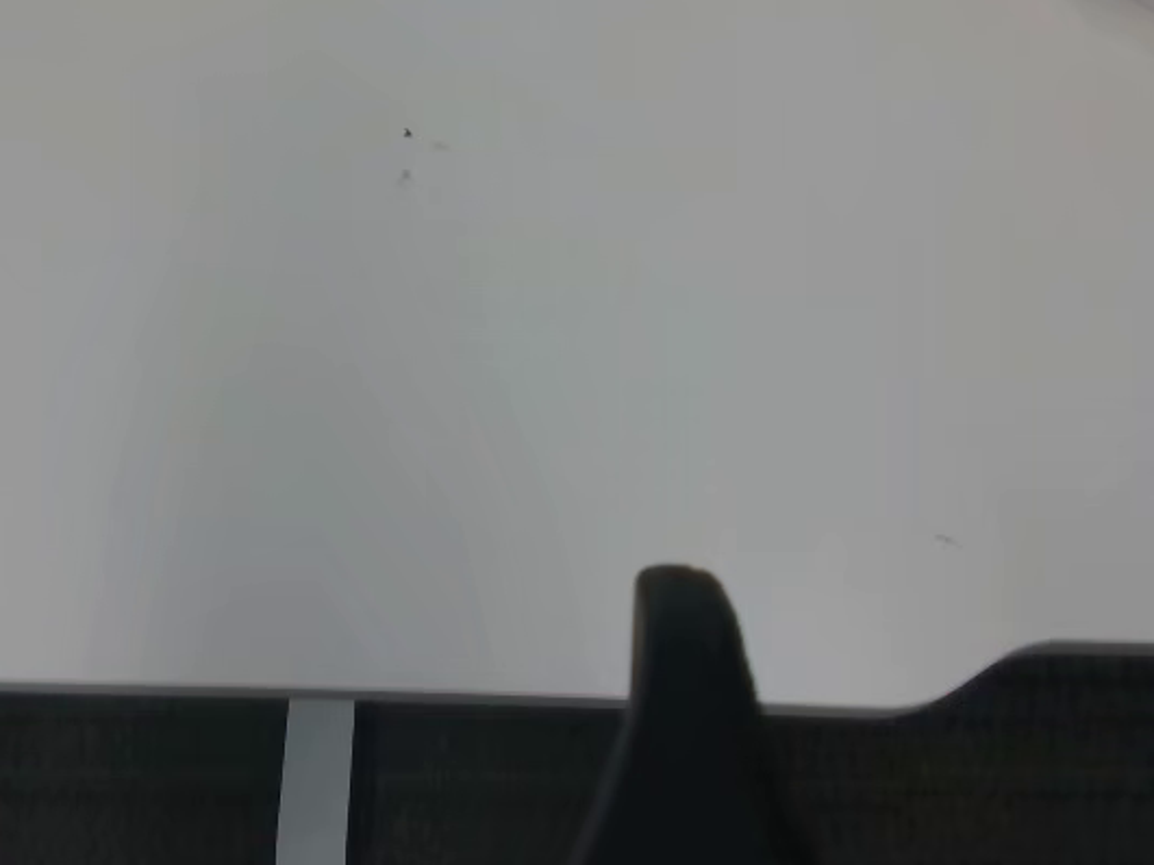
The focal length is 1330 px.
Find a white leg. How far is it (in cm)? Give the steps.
Position in the image: (316, 783)
Edge pixels: (282, 780), (349, 784)
Apparent size = sqrt((349 - 282)^2 + (784 - 780)^2) = 67 px
Actual size: about 6.2 cm
Depth = focal length * actual size / apparent size = 1330 * 6.2 / 67 = 123.1 cm
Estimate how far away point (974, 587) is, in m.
0.468
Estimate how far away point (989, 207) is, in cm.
54.2
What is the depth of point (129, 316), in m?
0.515
